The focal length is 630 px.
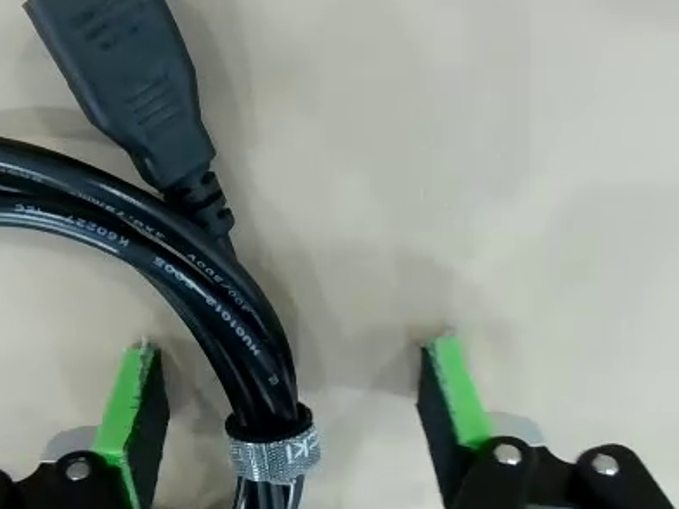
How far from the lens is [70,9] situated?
96 mm

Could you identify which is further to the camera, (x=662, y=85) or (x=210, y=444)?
(x=210, y=444)

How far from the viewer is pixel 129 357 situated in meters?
0.135

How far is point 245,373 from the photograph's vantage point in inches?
5.16

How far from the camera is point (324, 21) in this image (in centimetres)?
12.2

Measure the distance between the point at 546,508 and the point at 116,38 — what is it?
11.1 centimetres

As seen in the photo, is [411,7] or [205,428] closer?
[411,7]

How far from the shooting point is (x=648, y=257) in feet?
0.500

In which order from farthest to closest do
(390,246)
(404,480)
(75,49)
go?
(404,480) > (390,246) > (75,49)

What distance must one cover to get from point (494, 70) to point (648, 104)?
42mm

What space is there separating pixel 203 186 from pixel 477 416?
70mm

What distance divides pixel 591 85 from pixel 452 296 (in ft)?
0.195

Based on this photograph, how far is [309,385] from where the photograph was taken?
15.5 cm

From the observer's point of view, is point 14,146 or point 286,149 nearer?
point 14,146

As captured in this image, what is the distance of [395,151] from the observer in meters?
0.134

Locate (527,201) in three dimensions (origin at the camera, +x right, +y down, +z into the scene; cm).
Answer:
(4.4, -1.2, 14.2)

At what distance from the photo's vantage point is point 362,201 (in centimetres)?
13.8

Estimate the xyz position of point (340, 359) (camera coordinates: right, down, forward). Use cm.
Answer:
(0.0, 2.6, 15.3)

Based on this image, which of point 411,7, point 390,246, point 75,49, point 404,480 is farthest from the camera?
point 404,480

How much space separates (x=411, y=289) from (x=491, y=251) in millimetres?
21

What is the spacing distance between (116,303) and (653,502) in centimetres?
12.0

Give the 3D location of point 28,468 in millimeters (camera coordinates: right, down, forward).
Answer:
(-88, 63, 158)

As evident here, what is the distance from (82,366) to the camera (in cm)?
14.7
